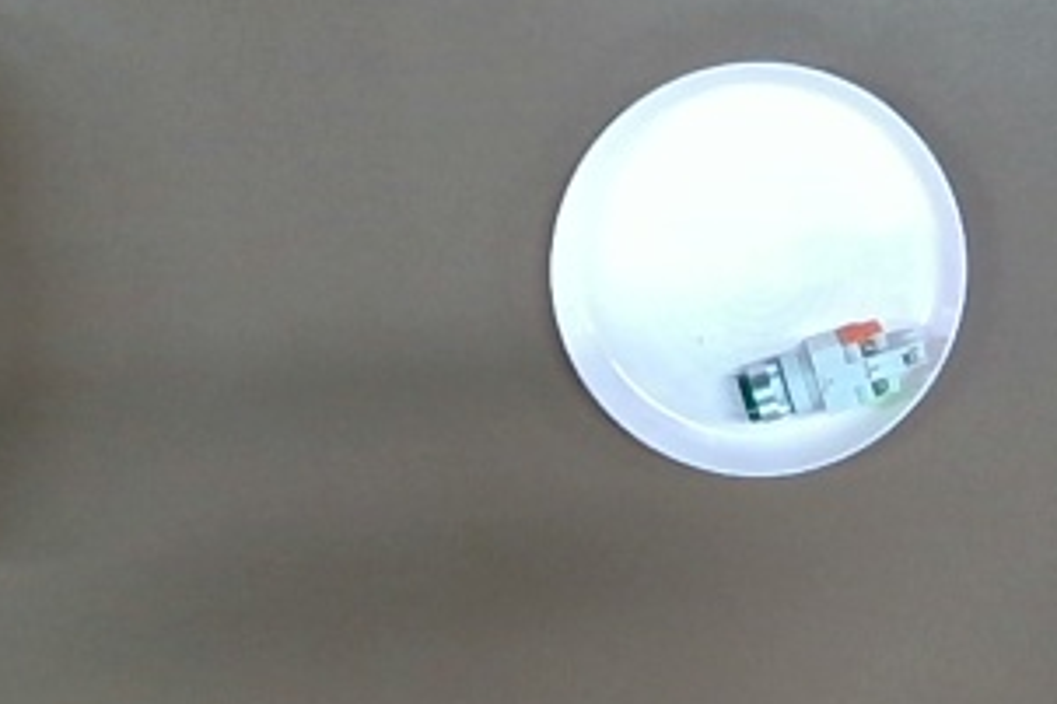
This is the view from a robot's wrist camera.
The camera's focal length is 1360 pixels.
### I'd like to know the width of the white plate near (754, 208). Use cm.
About 18 cm across.

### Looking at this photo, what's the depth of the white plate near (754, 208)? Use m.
Estimated at 0.61 m.

